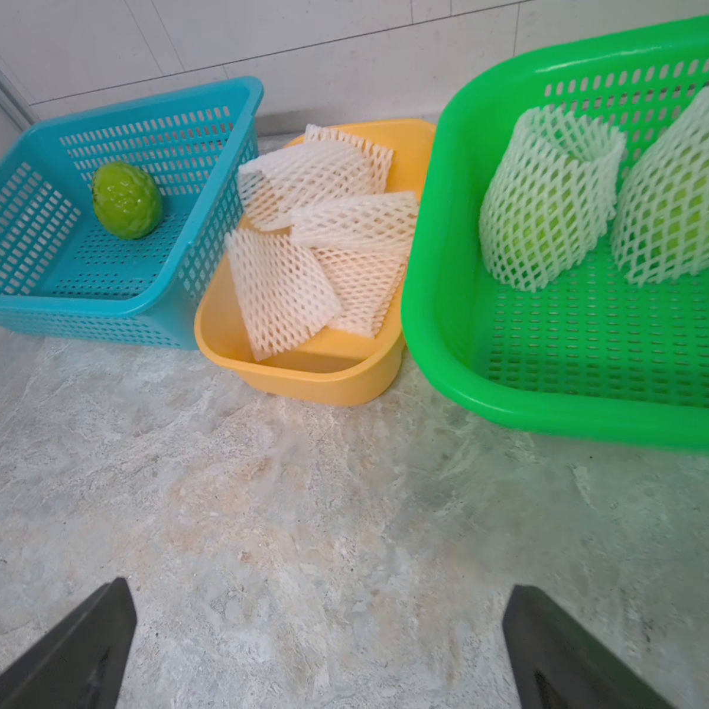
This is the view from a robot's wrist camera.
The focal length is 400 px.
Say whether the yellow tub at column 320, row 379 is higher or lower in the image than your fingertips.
higher

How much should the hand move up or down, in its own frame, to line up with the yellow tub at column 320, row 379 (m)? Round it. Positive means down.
0.03

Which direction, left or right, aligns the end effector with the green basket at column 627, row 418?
right

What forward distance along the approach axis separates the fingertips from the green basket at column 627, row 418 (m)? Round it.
0.08

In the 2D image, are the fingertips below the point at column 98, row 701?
no

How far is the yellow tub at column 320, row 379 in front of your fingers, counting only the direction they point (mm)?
163

